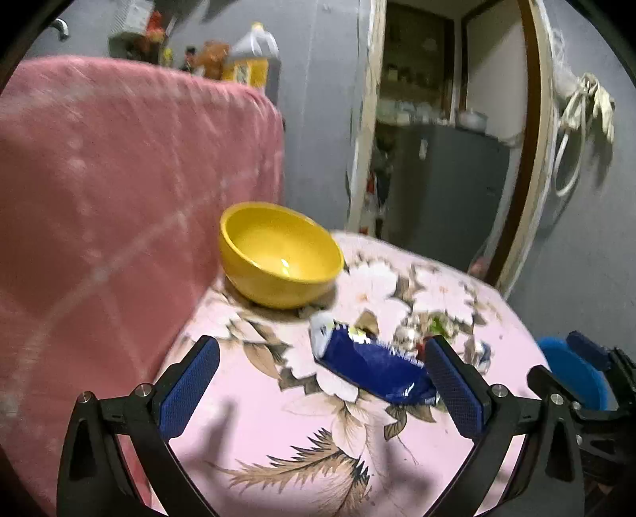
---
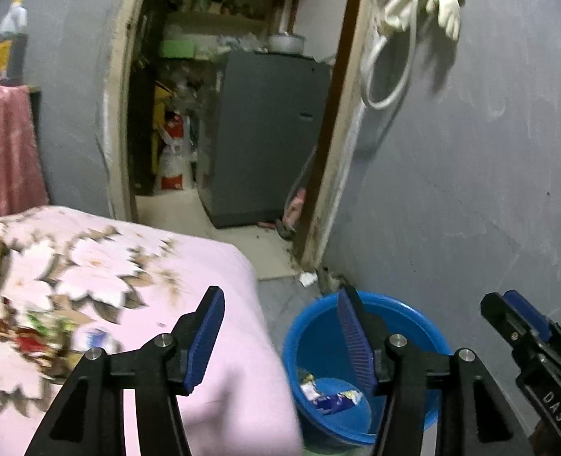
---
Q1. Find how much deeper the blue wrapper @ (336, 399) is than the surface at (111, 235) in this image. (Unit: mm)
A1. 173mm.

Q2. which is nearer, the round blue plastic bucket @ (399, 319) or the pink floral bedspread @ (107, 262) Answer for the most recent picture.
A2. The pink floral bedspread.

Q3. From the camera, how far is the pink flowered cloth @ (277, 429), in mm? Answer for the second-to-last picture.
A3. 142mm.

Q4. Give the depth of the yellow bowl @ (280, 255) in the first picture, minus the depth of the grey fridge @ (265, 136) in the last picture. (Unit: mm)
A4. -737mm.

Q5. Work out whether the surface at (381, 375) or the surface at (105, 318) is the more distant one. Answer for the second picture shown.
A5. The surface at (105, 318).

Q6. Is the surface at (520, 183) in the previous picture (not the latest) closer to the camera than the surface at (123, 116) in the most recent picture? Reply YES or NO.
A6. NO.

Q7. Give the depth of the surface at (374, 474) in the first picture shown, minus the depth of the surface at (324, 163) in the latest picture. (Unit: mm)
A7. -749mm.

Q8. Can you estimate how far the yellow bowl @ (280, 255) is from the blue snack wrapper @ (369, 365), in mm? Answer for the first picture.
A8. 186mm.

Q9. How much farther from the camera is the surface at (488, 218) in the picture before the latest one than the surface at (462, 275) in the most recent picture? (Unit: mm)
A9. 526mm.

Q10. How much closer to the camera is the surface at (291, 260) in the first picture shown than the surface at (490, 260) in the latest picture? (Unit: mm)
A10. 130mm.

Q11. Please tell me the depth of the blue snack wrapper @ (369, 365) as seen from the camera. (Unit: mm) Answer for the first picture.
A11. 187mm.

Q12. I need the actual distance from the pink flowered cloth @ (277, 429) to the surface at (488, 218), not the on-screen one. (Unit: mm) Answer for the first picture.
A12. 1348mm.

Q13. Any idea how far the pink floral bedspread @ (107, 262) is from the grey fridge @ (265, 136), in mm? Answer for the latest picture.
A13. 940mm.

